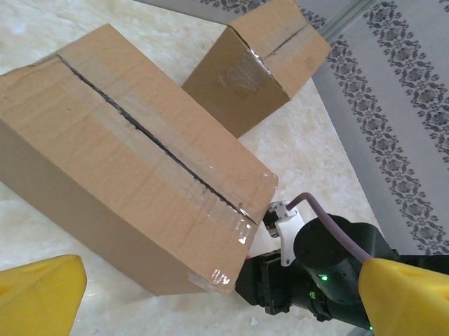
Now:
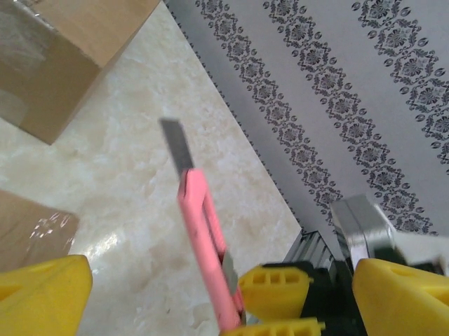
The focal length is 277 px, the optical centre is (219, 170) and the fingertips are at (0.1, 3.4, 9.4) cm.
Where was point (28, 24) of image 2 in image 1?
[256, 70]
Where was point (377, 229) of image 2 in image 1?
out of view
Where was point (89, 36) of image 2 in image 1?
[286, 80]
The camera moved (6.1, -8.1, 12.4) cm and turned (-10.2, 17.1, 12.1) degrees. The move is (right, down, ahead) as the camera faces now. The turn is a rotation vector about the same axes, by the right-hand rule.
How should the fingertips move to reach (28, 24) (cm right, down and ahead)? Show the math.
Match in image 1: (256, 70)
Lens distortion: small
Without the rotation = (256, 70) rotated by (10.2, -17.1, -12.1) degrees = (143, 10)
Disparity in x = 143 − 28 = 115 px
Pixels from centre = 143 − 219 = -76 px
Depth = (focal length × move right − pixels from centre × move ahead) / disparity = (277 × 6.1 − (-76) × 12.4) / 115 = (1689.7 − (-942.4)) / 115 = 2632.1 / 115 = 22.9 cm
Right of the camera ≈ -16.1 cm
Down from the camera ≈ -12.2 cm
From the fingertips = (right, down, depth) − fingertips = (-16.1, -12.2, 22.9) − (0.1, 3.4, 9.4) = (-16.2, -15.6, 13.5) cm
Between the fingers? no
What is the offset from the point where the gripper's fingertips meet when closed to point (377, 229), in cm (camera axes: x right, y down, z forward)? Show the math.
Match in image 1: out of view, so can't triangulate
Depth ≈ 14.2 cm
Right of the camera = (x − centre x) × depth / focal length = (377 − 219) × 14.2 / 277 = 8.1 cm
Down from the camera = (y − centre y) × depth / focal length = (229 − 170) × 14.2 / 277 = 3.0 cm
From the fingertips = (right, down, depth) − fingertips = (8.1, 3.0, 14.2) − (0.1, 3.4, 9.4) = (8.0, -0.4, 4.8) cm
Between the fingers? no
